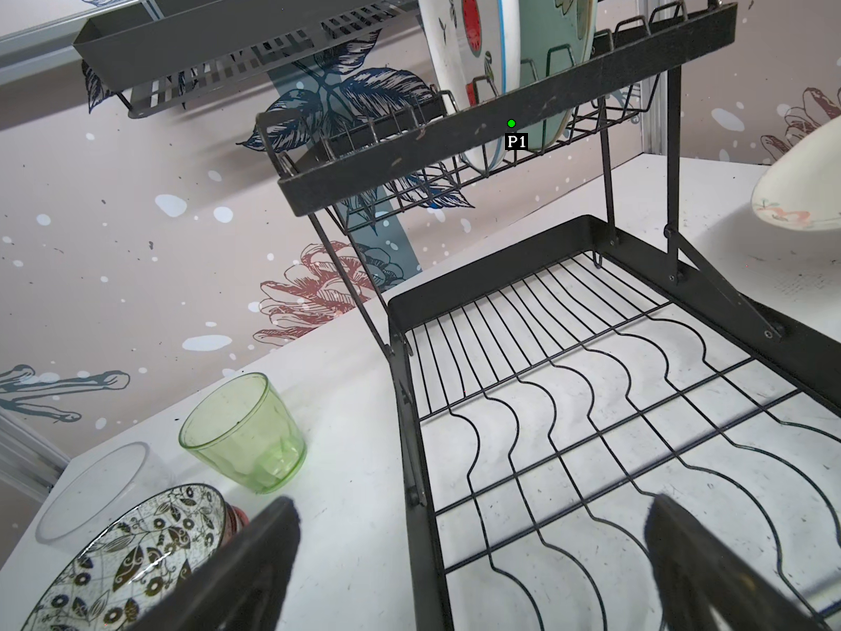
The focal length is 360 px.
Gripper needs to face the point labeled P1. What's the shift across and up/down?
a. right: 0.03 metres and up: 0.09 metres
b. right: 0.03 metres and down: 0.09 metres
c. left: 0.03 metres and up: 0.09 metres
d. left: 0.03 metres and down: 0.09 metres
a
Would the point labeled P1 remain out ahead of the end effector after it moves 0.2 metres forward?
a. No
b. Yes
a
